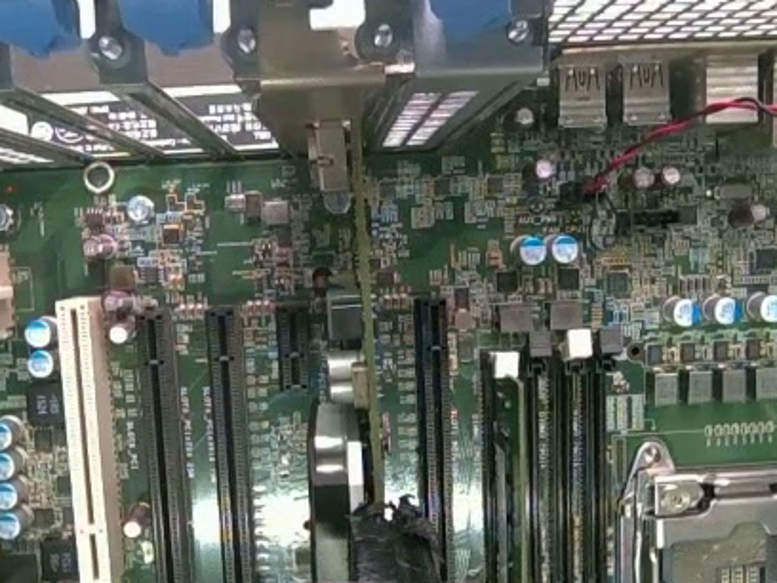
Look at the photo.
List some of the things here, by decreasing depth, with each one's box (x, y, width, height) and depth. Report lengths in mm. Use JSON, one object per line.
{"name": "black RAM slot", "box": [274, 303, 36, 88], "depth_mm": 223}
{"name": "black RAM slot", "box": [413, 299, 40, 282], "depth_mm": 222}

